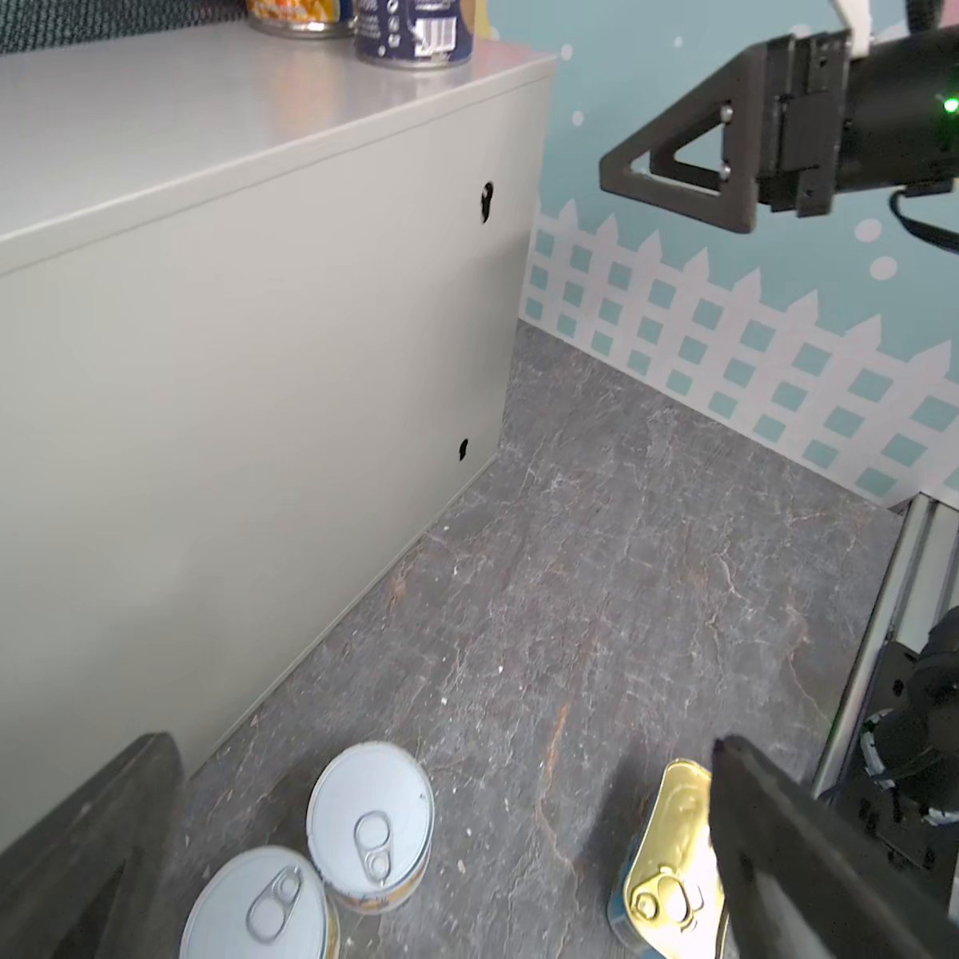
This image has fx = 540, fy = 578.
Hey, is the dark blue can located at (415, 34) within 8.9in of your fingertips right now? Reply YES or NO.
NO
Given the gripper's current pointing direction, how far ahead of the fingertips is the white lid located at (239, 913)? A rough figure will do.
4in
left/right + up/down from the gripper's centerline to the white lid located at (239, 913)
A rough figure will do.
left 4in; down 10in
